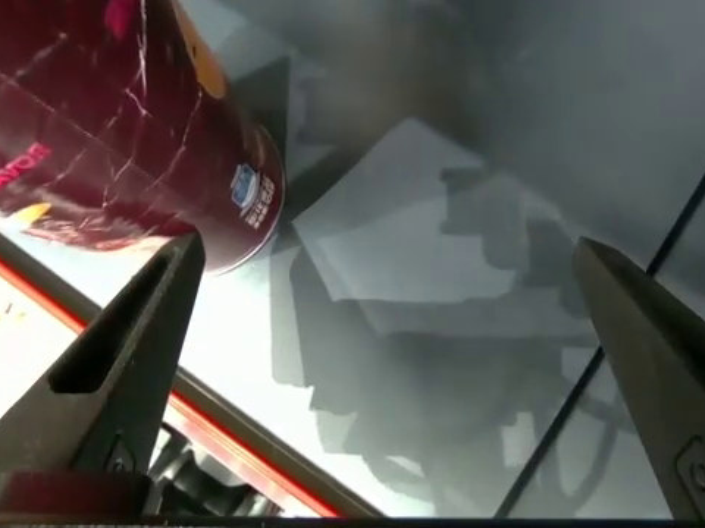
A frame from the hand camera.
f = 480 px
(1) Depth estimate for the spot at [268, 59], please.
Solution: 0.204 metres
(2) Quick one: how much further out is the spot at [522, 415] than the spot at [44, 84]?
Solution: 0.113 metres
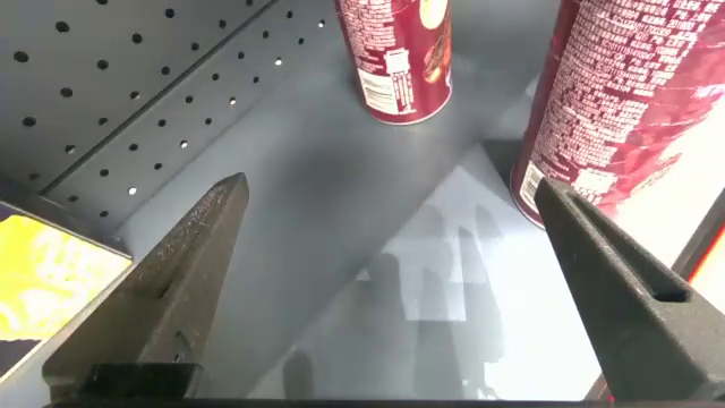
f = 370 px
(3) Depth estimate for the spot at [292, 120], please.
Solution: 0.285 metres
